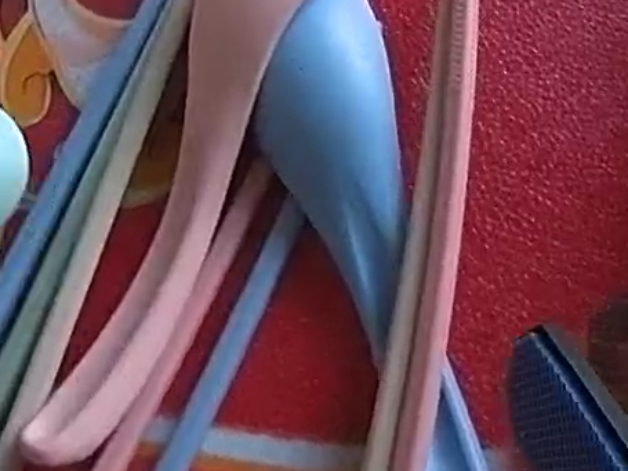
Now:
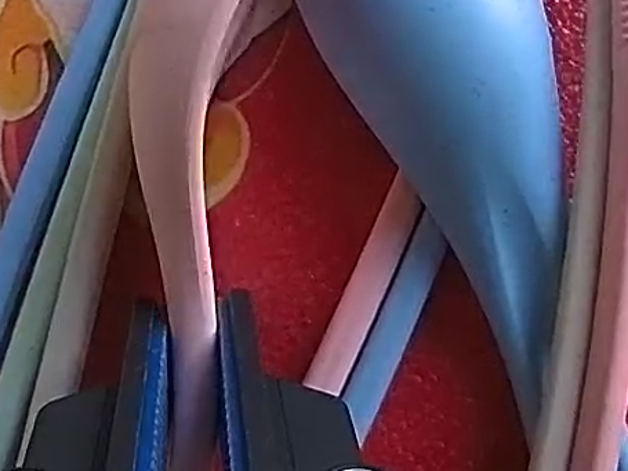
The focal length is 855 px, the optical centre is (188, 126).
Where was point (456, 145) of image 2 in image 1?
[336, 155]
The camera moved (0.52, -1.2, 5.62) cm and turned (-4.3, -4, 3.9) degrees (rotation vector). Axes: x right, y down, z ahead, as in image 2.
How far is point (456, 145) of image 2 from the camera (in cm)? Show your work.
Same point in image 1: (336, 155)
Lens distortion: too large to triangulate
Depth ≈ 11.4 cm
